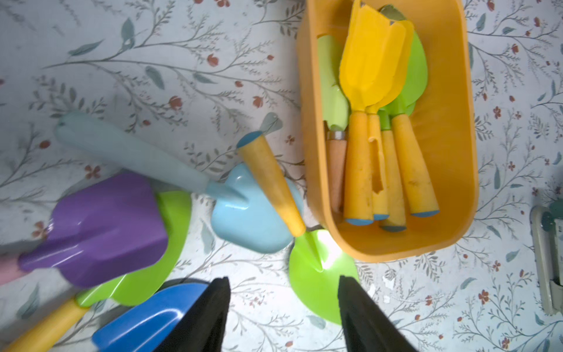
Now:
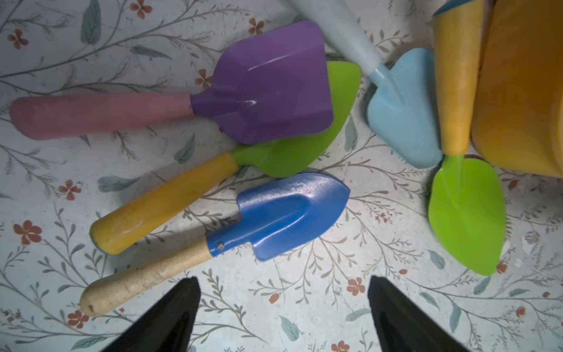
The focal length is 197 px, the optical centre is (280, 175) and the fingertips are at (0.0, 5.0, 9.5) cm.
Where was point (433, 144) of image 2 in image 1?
[283, 226]
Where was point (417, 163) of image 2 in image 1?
[271, 249]
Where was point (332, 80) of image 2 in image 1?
[166, 206]
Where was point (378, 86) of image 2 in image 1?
[216, 198]
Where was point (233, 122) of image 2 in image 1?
[75, 266]
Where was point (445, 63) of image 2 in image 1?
[258, 177]
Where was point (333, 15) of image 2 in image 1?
[149, 159]
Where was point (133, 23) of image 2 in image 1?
out of view
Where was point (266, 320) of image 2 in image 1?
out of view
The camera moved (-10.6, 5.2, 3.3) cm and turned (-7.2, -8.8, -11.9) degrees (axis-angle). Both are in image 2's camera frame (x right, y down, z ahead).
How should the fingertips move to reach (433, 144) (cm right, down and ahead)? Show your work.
Same point in image 1: (283, 226)
Lens distortion: small
Corrected for the turn = (283, 226) rotated by (7.2, 8.8, 11.9) degrees = (305, 203)
Parallax in x = 305 - 433 = -128 px
Pixels from centre = 305 - 280 = 25 px
Depth = (focal length * move right - pixels from centre * move ahead) / parallax = (197 * (-10.6) - 25 * 3.3) / (-128) = (-2088.2 - 82.5) / (-128) = -2170.7 / (-128) = 17.0 cm
Right of the camera ~ 13.2 cm
Down from the camera ~ -2.5 cm
Offset = (right, down, depth) - fingertips = (13.2, -2.5, 17.0) - (0.0, 5.0, 9.5) = (13.2, -7.5, 7.5) cm
Would the fingertips close on that exact spot? no
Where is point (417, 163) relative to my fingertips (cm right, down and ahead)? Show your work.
Same point in image 1: (271, 249)
Lens distortion: small
Corrected for the turn = (271, 249) rotated by (7.2, 8.8, 11.9) degrees = (289, 222)
Parallax in x = 289 - 417 = -128 px
Pixels from centre = 289 - 280 = 9 px
Depth = (focal length * move right - pixels from centre * move ahead) / parallax = (197 * (-10.6) - 9 * 3.3) / (-128) = (-2088.2 - 29.7) / (-128) = -2117.9 / (-128) = 16.5 cm
Right of the camera = (x - centre x) * depth / focal length = (417 - 280) * 16.5 / 197 = 11.5 cm
Down from the camera = (y - centre y) * depth / focal length = (163 - 175) * 16.5 / 197 = -1.0 cm
Offset = (right, down, depth) - fingertips = (11.5, -1.0, 16.5) - (0.0, 5.0, 9.5) = (11.5, -6.0, 7.0) cm
Would the fingertips close on that exact spot? no
